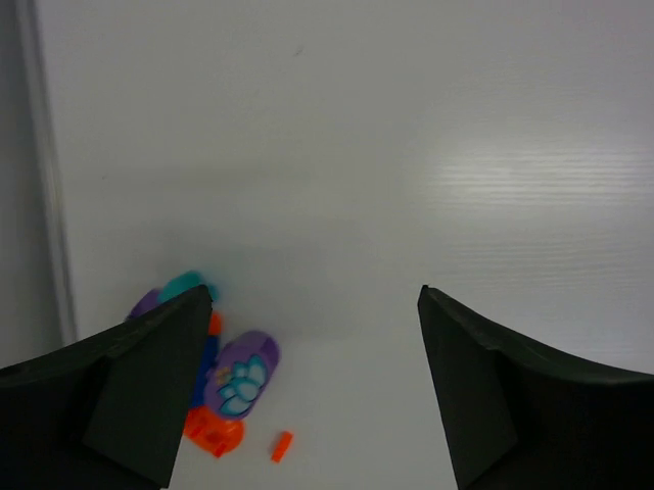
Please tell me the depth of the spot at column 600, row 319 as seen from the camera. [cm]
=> 28.9cm
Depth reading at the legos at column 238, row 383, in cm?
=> 28.9cm
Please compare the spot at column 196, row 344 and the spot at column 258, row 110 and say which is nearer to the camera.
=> the spot at column 196, row 344
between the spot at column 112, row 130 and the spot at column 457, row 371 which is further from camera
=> the spot at column 112, row 130
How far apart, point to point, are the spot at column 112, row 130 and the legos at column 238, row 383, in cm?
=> 21.3cm
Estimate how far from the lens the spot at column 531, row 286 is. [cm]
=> 29.0cm
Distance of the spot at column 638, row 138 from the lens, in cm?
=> 27.0cm
